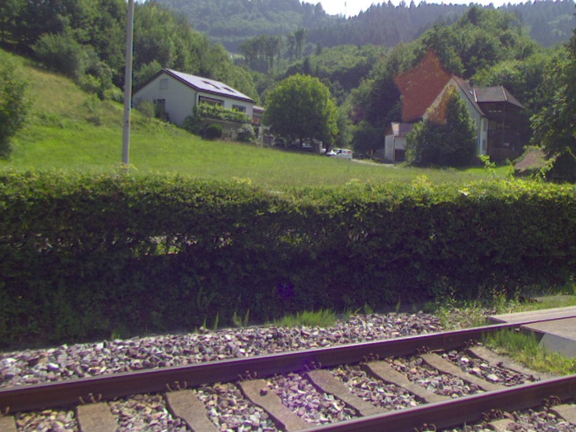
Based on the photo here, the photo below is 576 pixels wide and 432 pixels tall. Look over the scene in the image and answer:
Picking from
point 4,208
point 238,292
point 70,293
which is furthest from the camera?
point 238,292

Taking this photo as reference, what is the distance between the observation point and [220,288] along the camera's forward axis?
7708 mm

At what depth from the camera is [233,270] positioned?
7.94 m

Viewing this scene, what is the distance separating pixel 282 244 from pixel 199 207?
190 centimetres

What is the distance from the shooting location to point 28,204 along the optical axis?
653 cm

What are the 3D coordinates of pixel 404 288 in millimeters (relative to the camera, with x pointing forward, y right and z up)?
(8780, 1648, -980)

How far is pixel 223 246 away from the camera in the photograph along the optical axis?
7.53 m

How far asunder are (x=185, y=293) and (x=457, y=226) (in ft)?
13.0

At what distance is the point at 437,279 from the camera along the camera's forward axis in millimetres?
9116

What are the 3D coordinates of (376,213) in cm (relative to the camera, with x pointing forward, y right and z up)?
(829, 119, 3)

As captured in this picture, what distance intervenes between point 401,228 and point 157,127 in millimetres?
70825

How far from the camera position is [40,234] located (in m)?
6.64

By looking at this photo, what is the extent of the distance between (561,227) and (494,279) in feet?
4.99

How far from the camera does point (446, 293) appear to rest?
892 cm

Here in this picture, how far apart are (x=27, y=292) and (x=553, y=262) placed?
7743 mm

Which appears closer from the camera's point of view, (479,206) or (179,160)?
(479,206)

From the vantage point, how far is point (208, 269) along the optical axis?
7519 mm

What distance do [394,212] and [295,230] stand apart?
1416 millimetres

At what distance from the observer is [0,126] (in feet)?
153

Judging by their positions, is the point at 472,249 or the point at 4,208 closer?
the point at 4,208

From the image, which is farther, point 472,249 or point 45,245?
point 472,249

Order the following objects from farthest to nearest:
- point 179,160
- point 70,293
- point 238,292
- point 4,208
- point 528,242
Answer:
point 179,160
point 528,242
point 238,292
point 70,293
point 4,208

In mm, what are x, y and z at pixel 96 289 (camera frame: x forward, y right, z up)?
(7124, -2134, -788)
